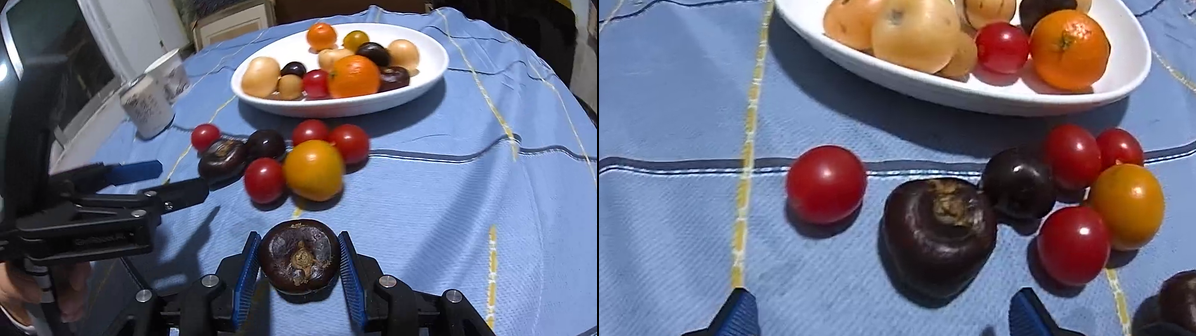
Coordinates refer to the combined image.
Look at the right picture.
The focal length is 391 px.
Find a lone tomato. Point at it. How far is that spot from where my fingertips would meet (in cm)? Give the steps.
Where the fingertips would meet: at (880, 295), depth ≈ 13.1 cm
Lone tomato: at (826, 184), depth ≈ 13.9 cm
Ahead = object depth - fingertip depth = 13.9 - 13.1 = 0.8 cm
Right of the fingertips ≈ -1.9 cm
Down from the fingertips ≈ -3.8 cm
Straight-line distance = sqrt(ahead^2 + right^2 + down^2) = sqrt(0.8^2 + (-1.9)^2 + (-3.8)^2) = 4.3 cm
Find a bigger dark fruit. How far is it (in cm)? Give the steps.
Position in the image: (939, 236)
Edges: (879, 238), (994, 243)
Span in the image = sqrt((994 - 879)^2 + (243 - 238)^2) = 115 px
Actual span ≈ 4.1 cm
Distance = focal length * actual span / span in the image = 391 * 4.1 / 115 = 13.9 cm
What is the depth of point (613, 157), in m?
0.17
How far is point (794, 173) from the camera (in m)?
0.14
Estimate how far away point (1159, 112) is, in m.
0.22
